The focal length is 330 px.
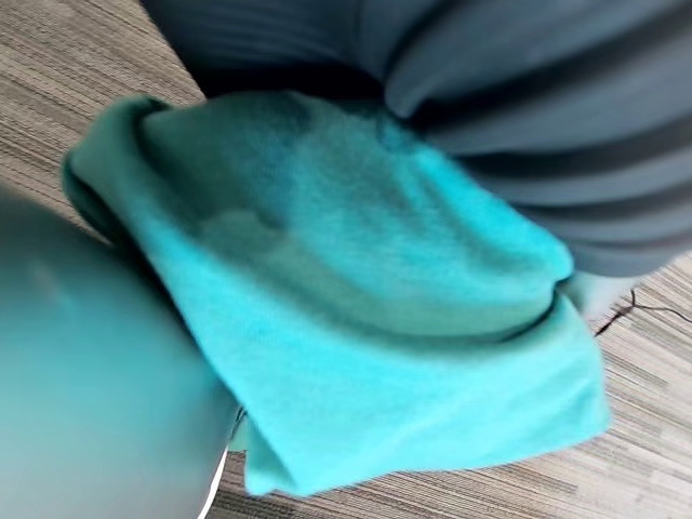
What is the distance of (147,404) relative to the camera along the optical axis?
89 mm

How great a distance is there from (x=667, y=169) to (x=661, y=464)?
1.39 metres

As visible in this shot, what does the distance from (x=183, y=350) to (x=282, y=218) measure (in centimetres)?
4.1

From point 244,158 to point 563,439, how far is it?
0.14 m

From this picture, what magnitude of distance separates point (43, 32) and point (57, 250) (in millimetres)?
747

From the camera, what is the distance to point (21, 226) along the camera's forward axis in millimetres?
83

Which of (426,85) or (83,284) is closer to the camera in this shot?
(426,85)

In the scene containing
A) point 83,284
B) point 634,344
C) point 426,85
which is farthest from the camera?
point 634,344

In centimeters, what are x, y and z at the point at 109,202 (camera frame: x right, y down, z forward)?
(-6.4, -1.8, 8.6)

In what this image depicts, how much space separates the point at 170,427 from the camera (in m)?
0.10

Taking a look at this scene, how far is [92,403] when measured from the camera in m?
0.08

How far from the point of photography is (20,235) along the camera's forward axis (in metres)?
0.08

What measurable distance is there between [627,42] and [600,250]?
5.2 centimetres

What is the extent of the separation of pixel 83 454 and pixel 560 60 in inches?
4.85

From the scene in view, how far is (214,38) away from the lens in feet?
0.23

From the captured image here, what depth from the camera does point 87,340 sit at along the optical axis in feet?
0.26

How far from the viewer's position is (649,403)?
0.96 m

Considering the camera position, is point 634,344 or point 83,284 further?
point 634,344

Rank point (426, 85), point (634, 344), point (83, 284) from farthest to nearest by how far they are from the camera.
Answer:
point (634, 344) > point (83, 284) > point (426, 85)

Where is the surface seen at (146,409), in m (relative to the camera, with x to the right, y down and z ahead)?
(-0.056, 0.038, 0.088)

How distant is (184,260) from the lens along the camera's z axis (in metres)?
0.07

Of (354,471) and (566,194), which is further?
(354,471)

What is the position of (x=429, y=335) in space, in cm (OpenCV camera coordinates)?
(1.9, 1.7, 8.4)
